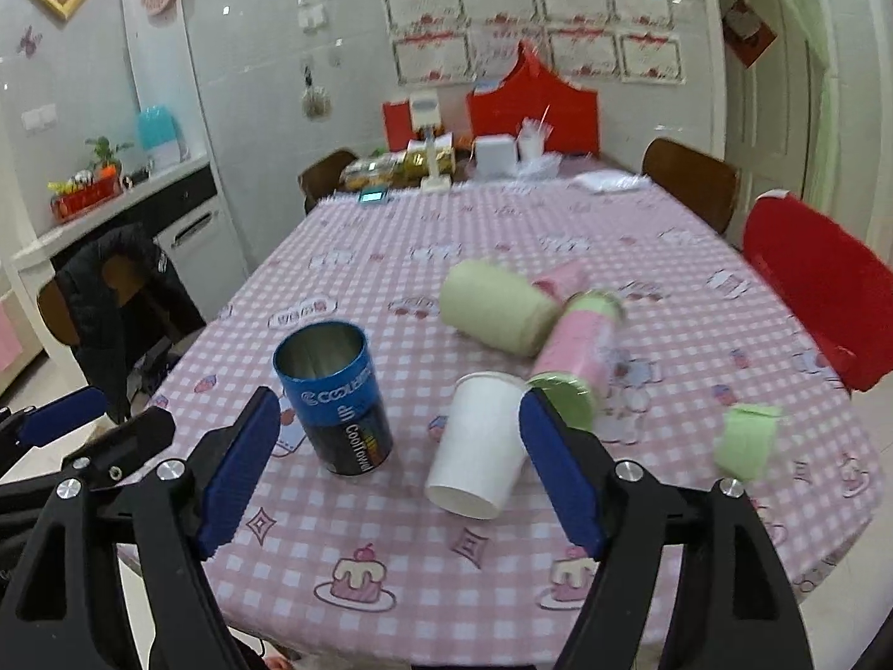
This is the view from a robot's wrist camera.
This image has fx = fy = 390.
Input: Verify: width of the blue tin can > 3 cm?
A. Yes
B. No
Output: A. Yes
Input: Distance of the pink checked tablecloth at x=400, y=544 from the lens?
A. 37.5 cm
B. 23.4 cm
Output: B. 23.4 cm
Input: Compare the pale green cup at x=498, y=310 with the white paper cup at x=479, y=446: which one is closer to the camera?
A. the pale green cup
B. the white paper cup
Output: B. the white paper cup
Input: need distance the pink checked tablecloth to the pale green cup at x=498, y=310
A. 2.2 cm
B. 4.7 cm
C. 22.5 cm
D. 10.3 cm
Output: C. 22.5 cm
